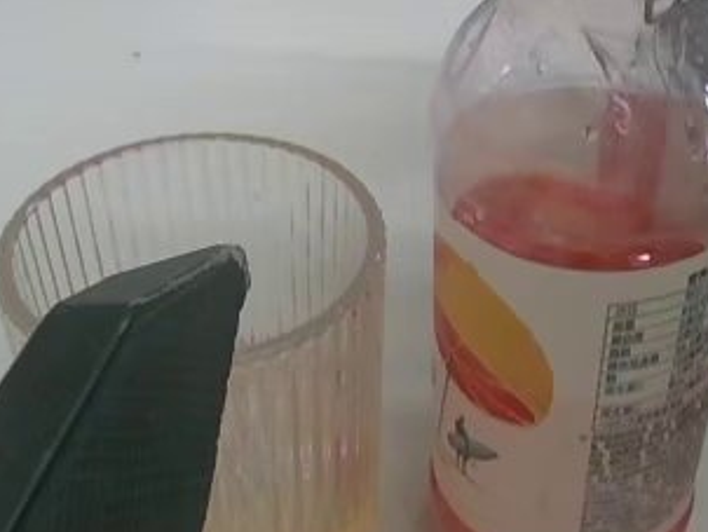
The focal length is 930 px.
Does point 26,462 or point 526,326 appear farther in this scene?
point 526,326

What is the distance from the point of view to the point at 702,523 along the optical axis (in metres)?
0.227

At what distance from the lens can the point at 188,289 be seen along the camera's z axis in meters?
0.088

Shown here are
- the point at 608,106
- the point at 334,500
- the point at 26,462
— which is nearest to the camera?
the point at 26,462

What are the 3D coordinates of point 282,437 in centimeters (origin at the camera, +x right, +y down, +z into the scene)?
(-1.3, 3.1, 17.5)

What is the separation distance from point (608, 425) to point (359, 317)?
0.167 feet

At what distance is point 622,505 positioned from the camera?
186mm

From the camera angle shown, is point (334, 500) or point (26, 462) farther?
point (334, 500)

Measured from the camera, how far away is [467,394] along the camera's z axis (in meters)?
0.181

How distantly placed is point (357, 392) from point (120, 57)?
0.279 meters

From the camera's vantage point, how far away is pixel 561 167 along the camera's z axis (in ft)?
0.492

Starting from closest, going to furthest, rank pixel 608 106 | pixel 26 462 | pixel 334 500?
pixel 26 462 → pixel 608 106 → pixel 334 500

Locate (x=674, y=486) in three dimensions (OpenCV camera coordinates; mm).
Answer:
(67, 46, 191)

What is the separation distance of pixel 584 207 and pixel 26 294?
0.321 ft

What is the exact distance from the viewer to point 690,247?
154 mm

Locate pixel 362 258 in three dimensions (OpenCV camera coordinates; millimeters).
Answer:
(2, -2, 176)

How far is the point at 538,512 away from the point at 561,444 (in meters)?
0.020

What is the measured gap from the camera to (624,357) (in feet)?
0.535

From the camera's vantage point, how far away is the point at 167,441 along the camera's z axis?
0.082 meters

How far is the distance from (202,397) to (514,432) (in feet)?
0.327

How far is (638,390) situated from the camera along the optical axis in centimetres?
16.8

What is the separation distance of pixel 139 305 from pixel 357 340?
9.7 centimetres
